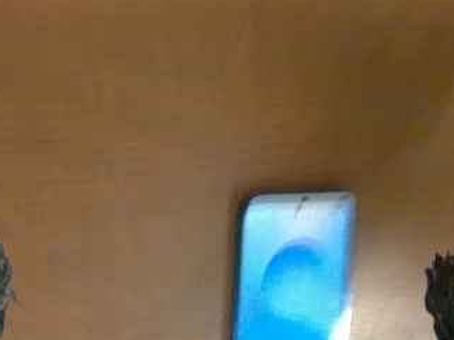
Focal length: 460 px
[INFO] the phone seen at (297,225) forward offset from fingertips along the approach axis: 13cm
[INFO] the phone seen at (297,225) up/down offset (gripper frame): 10cm down
